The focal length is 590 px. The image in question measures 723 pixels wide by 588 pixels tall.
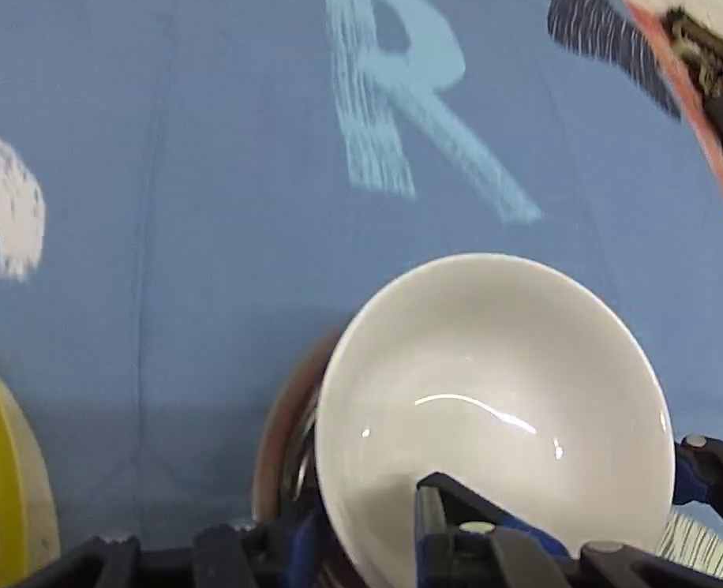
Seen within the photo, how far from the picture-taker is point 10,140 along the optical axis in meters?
0.22

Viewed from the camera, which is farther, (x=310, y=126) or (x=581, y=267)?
(x=581, y=267)

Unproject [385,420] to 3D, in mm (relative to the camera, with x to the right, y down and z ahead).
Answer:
(7, 36, 167)

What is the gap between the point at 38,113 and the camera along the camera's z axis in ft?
0.75

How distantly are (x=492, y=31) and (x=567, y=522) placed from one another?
1.183 ft

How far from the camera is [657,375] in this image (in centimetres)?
30.4

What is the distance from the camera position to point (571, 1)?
50.0 centimetres

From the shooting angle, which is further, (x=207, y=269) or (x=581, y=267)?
(x=581, y=267)

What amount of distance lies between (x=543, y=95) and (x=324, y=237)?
0.734ft

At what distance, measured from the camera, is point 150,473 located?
0.609ft

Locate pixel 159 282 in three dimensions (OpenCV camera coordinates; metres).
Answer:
(-0.078, -0.005, 0.218)

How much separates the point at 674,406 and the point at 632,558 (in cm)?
25.6

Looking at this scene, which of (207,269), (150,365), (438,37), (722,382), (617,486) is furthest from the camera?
(438,37)

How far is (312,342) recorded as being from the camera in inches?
9.11

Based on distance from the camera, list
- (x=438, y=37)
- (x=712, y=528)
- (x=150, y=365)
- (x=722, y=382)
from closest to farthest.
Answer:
(x=150, y=365) → (x=712, y=528) → (x=722, y=382) → (x=438, y=37)

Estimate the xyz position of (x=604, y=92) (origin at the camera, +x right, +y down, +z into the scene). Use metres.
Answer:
(0.192, -0.168, 0.431)

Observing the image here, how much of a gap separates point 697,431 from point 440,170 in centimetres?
21.2

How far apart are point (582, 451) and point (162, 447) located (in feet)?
0.46

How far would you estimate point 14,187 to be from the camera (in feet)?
0.69

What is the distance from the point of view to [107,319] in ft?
0.67

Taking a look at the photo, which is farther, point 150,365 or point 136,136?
point 136,136

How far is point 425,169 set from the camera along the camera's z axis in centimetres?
30.1

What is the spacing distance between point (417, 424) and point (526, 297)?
50 mm
